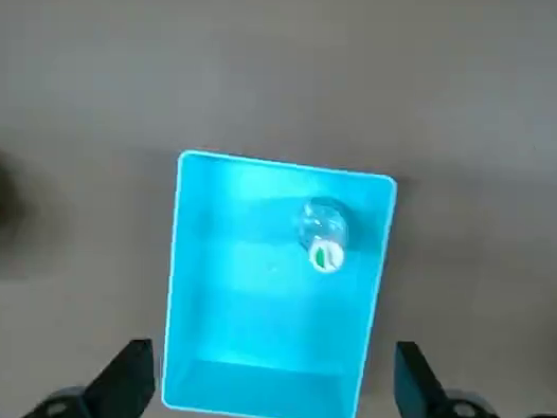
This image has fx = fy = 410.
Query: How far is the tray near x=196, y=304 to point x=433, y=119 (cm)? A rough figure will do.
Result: around 41 cm
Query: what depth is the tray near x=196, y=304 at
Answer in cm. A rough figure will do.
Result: around 58 cm
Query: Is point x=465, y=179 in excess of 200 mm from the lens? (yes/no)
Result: yes
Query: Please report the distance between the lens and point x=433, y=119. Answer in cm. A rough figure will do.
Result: around 53 cm
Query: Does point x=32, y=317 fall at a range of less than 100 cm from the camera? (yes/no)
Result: yes
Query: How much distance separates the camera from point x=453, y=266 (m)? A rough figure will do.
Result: around 0.56 m
